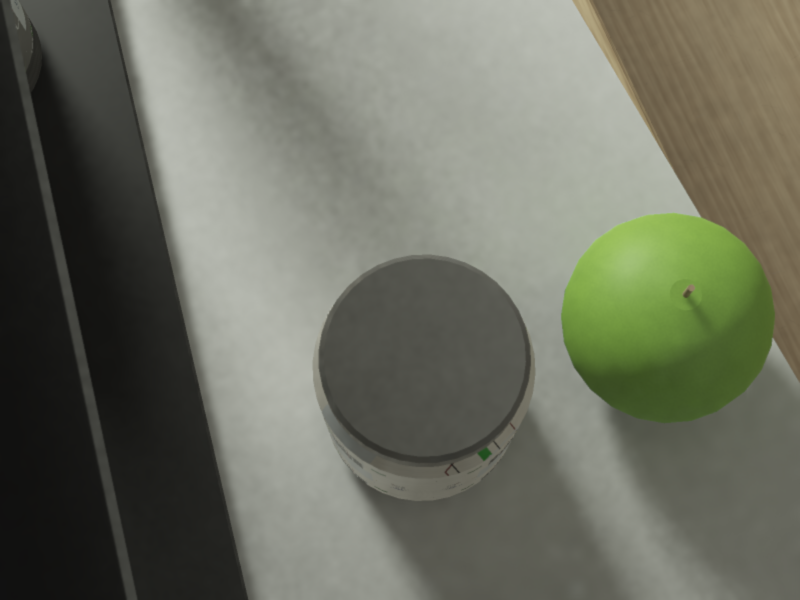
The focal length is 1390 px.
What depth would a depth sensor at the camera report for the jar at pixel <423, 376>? 18.4in
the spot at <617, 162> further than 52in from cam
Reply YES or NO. NO
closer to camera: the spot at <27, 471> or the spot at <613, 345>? the spot at <27, 471>
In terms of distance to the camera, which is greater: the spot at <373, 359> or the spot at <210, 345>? the spot at <210, 345>
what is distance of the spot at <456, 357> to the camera 18.5in
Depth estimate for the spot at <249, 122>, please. 23.7in
